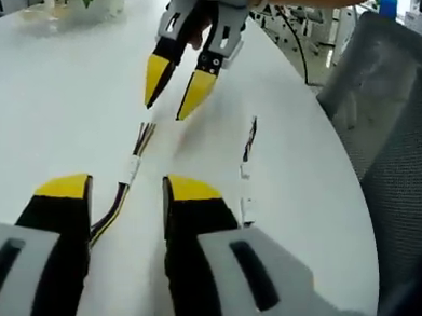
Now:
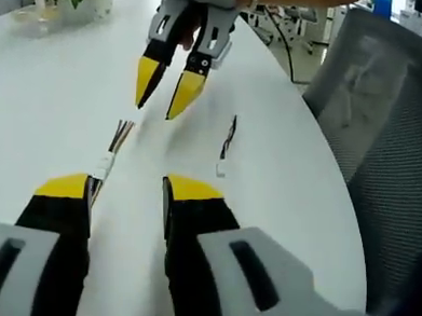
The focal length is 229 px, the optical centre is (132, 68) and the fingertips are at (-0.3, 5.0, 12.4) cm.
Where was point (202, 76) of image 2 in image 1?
[213, 75]
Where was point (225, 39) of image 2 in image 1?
[236, 38]
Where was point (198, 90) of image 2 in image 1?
[208, 89]
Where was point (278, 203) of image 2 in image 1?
[296, 204]
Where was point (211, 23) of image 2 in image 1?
[221, 21]
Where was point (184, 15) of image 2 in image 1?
[193, 13]
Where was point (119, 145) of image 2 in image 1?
[143, 148]
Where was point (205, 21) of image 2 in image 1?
[216, 19]
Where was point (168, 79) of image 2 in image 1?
[178, 78]
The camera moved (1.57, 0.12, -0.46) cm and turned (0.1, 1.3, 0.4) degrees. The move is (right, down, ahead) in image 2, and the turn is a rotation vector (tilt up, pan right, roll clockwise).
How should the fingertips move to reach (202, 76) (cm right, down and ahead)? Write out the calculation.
Same point in image 1: (213, 75)
Lens distortion: too large to triangulate
Depth ≈ 20.3 cm
Right of the camera ≈ 6.4 cm
Down from the camera ≈ 0.6 cm
From the fingertips = (right, down, depth) - fingertips = (6.4, 0.6, 20.3) - (-0.3, 5.0, 12.4) = (6.7, -4.4, 7.9) cm
If I closed now, would that point be between the fingertips? no
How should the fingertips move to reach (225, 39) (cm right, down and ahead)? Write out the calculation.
Same point in image 1: (236, 38)
Lens distortion: too large to triangulate
Depth ≈ 21.1 cm
Right of the camera ≈ 9.1 cm
Down from the camera ≈ -2.9 cm
From the fingertips = (right, down, depth) - fingertips = (9.1, -2.9, 21.1) - (-0.3, 5.0, 12.4) = (9.4, -7.9, 8.7) cm
If I closed now, would that point be between the fingertips? no
